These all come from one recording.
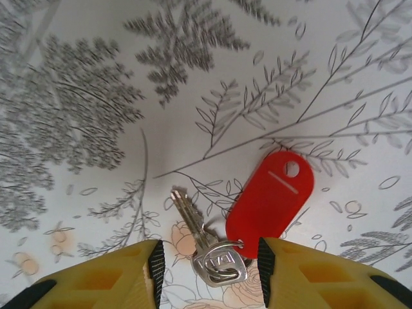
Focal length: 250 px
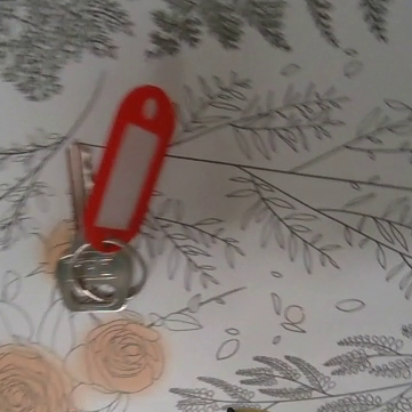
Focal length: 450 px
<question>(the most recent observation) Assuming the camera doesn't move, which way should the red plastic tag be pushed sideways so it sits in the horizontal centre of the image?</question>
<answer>Right</answer>
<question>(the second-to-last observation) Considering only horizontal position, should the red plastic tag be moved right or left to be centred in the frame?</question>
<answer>Left</answer>
